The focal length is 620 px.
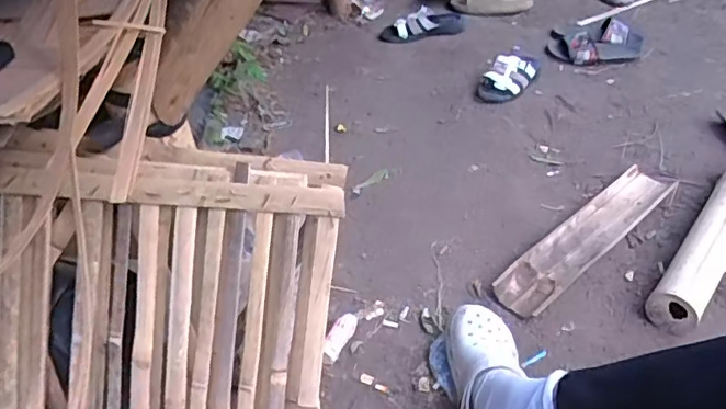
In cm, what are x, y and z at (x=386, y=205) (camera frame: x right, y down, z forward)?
(5.1, 0.2, 128.8)

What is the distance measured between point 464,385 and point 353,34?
1.145m

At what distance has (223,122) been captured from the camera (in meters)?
1.506

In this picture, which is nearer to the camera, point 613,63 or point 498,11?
point 613,63

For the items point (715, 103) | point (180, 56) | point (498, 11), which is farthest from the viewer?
point (498, 11)

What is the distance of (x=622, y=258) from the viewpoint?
1.132 meters

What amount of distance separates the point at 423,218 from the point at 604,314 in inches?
15.61

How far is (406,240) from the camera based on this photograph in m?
1.216

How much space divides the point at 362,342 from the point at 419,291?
0.149 meters

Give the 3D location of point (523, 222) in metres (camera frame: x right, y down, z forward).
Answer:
(0.326, 0.036, 1.224)

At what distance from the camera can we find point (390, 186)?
1.325 meters

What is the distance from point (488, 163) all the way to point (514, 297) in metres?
0.373

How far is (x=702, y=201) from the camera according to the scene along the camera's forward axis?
124.9cm

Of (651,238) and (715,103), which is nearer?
(651,238)

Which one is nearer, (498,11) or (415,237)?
(415,237)

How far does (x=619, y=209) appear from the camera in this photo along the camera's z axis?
121.7cm

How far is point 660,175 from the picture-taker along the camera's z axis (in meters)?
1.300

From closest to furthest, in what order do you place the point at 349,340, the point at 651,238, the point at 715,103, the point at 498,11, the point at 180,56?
1. the point at 180,56
2. the point at 349,340
3. the point at 651,238
4. the point at 715,103
5. the point at 498,11

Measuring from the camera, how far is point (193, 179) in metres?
0.733

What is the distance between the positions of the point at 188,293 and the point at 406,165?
0.712 metres

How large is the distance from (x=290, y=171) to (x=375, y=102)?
2.710 feet

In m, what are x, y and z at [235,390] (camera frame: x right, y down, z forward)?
(-0.148, 0.218, 0.745)

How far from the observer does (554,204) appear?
126.0 centimetres
